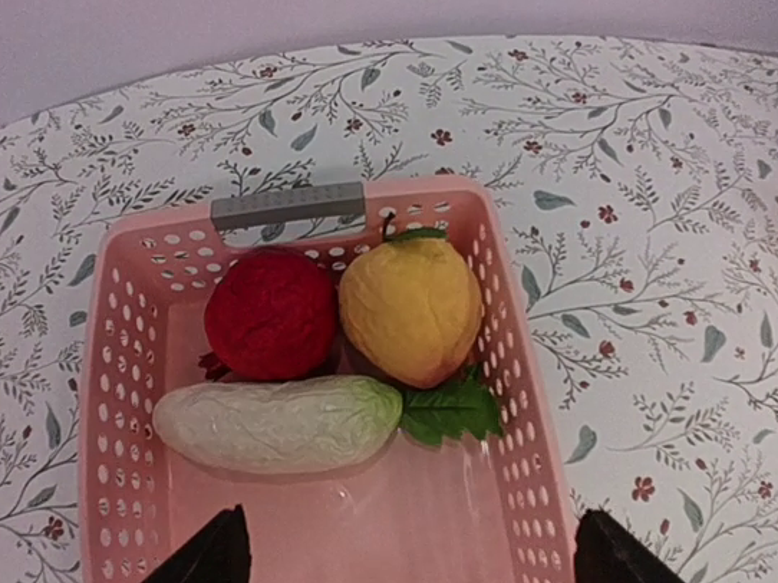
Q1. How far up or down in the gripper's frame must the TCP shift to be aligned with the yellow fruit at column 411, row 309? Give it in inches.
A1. The TCP, moving up or down in the gripper frame to center on the yellow fruit at column 411, row 309, needs to go 0.8 inches down.

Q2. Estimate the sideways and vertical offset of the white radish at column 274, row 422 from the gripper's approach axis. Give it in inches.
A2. Move 2.5 inches to the left and 2.5 inches down.

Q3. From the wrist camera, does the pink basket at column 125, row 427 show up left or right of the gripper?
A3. Left, judging by the image.

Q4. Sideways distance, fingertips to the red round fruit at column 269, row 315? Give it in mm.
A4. Should be 70 millimeters to the left.

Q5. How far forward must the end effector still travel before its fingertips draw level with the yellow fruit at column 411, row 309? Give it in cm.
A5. 14.3 centimeters more.

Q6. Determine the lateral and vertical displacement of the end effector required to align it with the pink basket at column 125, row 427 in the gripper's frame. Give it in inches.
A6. The in-plane displacement from the gripper axis to the pink basket at column 125, row 427 amounts to 5.7 inches to the left and 2.6 inches down.

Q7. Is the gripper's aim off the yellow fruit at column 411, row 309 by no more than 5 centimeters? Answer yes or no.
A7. yes

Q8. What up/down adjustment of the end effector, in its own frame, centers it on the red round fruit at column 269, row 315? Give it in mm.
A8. It's 24 millimeters down.

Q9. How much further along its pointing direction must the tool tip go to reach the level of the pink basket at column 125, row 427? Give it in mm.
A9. I'd say 99 millimeters.

